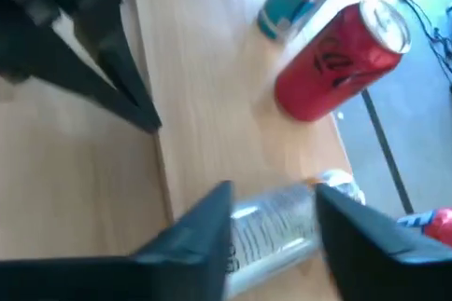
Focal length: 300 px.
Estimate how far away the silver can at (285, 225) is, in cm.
21.7
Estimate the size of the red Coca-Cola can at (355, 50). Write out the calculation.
True span ≈ 12.6 cm
Endpoints: (291, 115), (396, 10)
Span in the image = sqrt((396 - 291)^2 + (115 - 10)^2) = 148 px
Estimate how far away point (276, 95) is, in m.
0.31
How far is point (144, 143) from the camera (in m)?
0.28
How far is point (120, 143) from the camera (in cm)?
27.3
